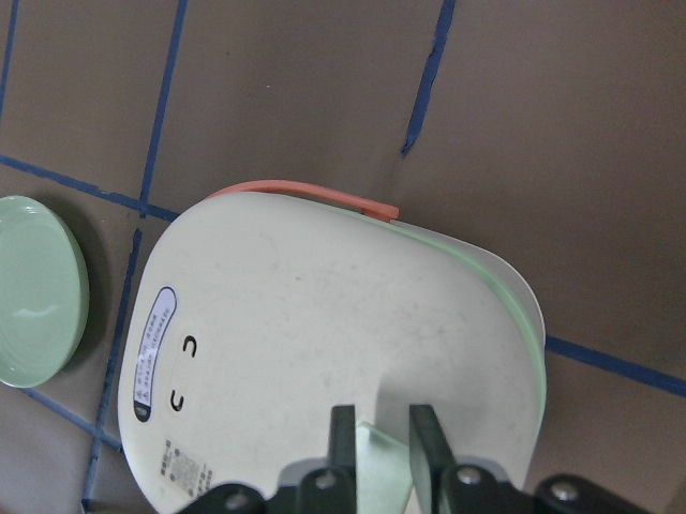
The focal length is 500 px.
Point (385,47) lies at roughly 37.5 cm from the camera.
Between point (31,366) and point (153,382), the lens is nearest to point (153,382).
Seen from the camera, point (433,342) lies at a depth of 17.6 cm.
Of point (227,112) and point (602,288), the one in front from the camera's view is point (602,288).
The picture puts point (547,229) at a depth of 33.3 cm.
